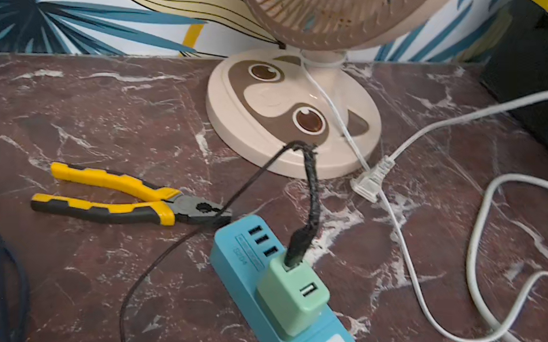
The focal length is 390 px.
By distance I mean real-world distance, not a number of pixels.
Measured point to point, pixel [196, 47] and pixel [141, 301] are 0.375 m apart.
Pixel [319, 291] sits 0.260 m from the camera.
From pixel [319, 291] to pixel [424, 94] it is 0.437 m.
